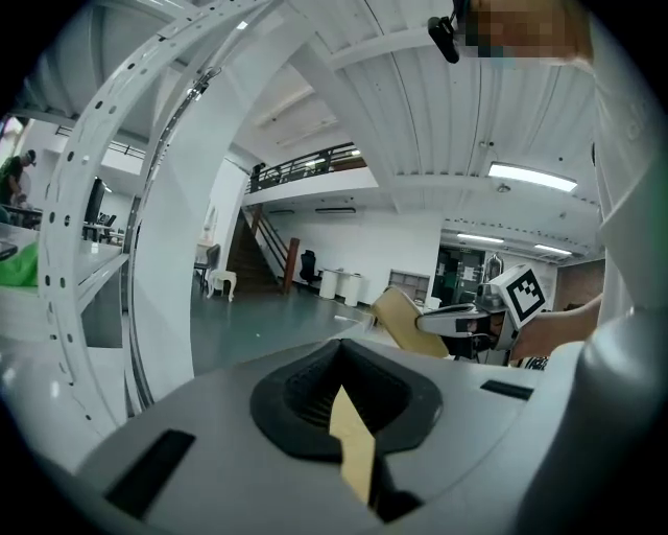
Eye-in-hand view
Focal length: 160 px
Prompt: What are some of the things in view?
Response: Stairs, railing, chairs, ceiling lights, a gripper, a square marker, a person's arm

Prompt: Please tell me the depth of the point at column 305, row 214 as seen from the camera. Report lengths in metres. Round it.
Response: It's roughly 4.5 m from the lens.

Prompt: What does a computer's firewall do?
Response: Filters network traffic to block unwanted connections

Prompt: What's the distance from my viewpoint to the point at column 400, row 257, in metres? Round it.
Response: 3.5 m or so.

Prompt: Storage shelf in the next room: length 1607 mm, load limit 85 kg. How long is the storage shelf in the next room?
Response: The storage shelf is 1607 mm long.

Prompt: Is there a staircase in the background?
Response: Yes, there is.

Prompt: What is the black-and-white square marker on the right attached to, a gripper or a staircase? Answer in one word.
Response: Gripper

